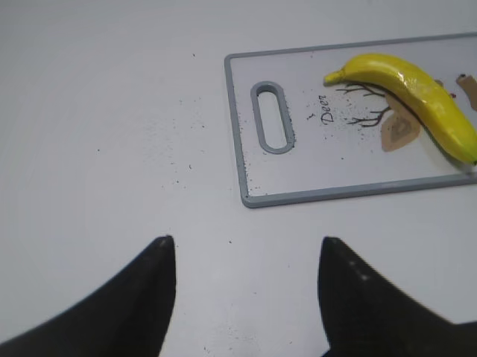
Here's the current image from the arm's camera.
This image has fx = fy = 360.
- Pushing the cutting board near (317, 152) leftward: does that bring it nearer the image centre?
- Yes.
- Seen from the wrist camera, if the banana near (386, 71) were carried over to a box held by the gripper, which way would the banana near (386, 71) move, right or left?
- Left.
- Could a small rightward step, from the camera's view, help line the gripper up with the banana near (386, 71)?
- Yes.
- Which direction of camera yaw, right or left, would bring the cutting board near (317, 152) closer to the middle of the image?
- Right.
